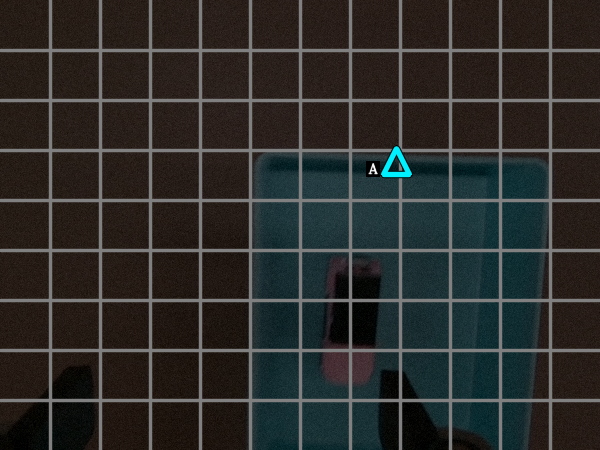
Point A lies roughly 28.6 centimetres from the fingertips.
